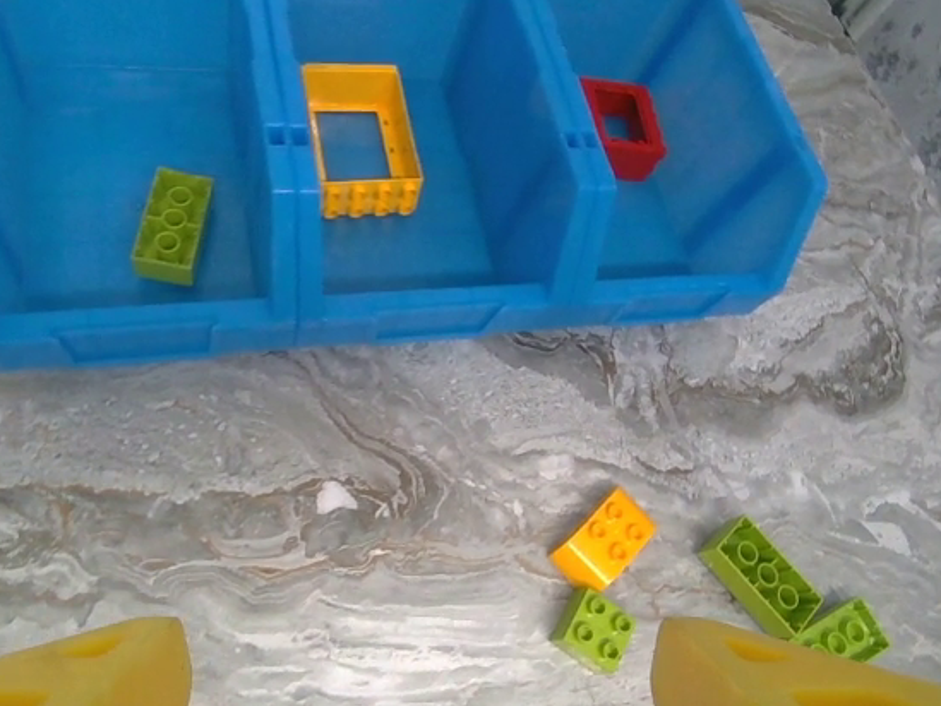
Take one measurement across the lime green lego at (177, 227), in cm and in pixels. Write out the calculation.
Real size ≈ 3.3 cm
Edges: (143, 220), (202, 233)
Apparent size = √((202 − 143)² + (233 − 220)²) = 60 px
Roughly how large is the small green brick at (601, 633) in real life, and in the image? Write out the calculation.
Real size ≈ 3.6 cm
Edges: (562, 613), (626, 647)
Apparent size = √((626 − 562)² + (647 − 613)²) = 72 px
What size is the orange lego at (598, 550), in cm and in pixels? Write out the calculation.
Real size ≈ 5.7 cm
Edges: (570, 579), (640, 509)
Apparent size = √((640 − 570)² + (579 − 509)²) = 99 px
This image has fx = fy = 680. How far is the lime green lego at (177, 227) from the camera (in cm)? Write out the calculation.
Distance = focal length × real size ÷ apparent size = 680 × 3.3 ÷ 60 = 37.4 cm
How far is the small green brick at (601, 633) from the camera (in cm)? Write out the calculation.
Distance = focal length × real size ÷ apparent size = 680 × 3.6 ÷ 72 = 34.0 cm
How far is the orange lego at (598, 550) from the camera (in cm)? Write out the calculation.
Distance = focal length × real size ÷ apparent size = 680 × 5.7 ÷ 99 = 39.2 cm
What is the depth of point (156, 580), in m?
0.33
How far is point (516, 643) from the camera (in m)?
0.35
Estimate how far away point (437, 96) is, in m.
0.48
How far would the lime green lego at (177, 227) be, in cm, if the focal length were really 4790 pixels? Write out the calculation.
Distance = focal length × real size ÷ apparent size = 4790 × 3.3 ÷ 60 = 263.4 cm
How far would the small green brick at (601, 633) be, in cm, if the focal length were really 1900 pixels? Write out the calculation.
Distance = focal length × real size ÷ apparent size = 1900 × 3.6 ÷ 72 = 95.0 cm
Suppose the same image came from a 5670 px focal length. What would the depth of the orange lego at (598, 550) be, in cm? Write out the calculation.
Distance = focal length × real size ÷ apparent size = 5670 × 5.7 ÷ 99 = 326.5 cm
